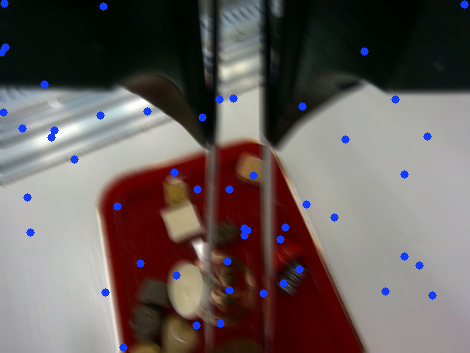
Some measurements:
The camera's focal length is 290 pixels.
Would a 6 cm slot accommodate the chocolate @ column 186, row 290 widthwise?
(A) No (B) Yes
B
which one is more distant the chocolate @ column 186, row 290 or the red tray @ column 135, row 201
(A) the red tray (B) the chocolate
A
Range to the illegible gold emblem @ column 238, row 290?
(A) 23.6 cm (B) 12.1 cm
A
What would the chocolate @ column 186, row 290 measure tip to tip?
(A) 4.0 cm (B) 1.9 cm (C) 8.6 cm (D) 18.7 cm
A
